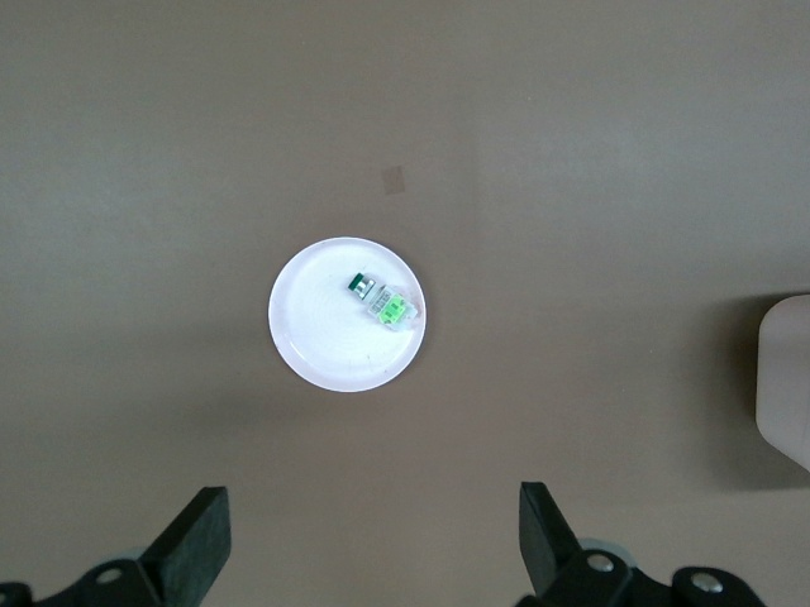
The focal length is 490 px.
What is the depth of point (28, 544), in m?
0.627
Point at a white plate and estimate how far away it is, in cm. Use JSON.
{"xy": [329, 348], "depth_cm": 58.9}
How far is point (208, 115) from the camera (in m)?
0.556
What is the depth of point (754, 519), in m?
0.632
